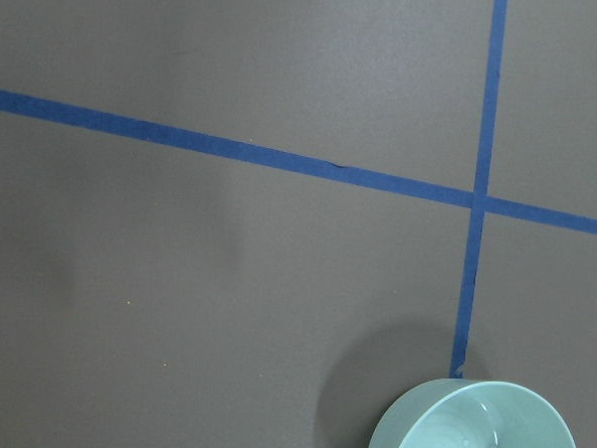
Input: Depth check: is the point at <97, 172> in front of the point at <507, 412> from the camera's point of view?
Output: Yes.
Input: what is distance of the point at <343, 404> to the camera
(Unit: cm) Roughly is fine. Leave out the unit.
Output: 27
Input: What depth does the camera see the point at <290, 113> at, in cm? Roughly is fine. Leave out the unit.
Output: 26
Input: As seen in the photo, which lies farther from the camera: the point at <15, 330> or the point at <410, 357>?
Output: point at <410, 357>
Input: Kindly provide the distance between the point at <290, 113> and the point at <97, 172>. (Unit: cm) Roughly is fine. Leave out the unit.
Output: 11
Input: Tell me if the point at <376, 318> is beyond 10 cm from the camera.
Output: Yes.
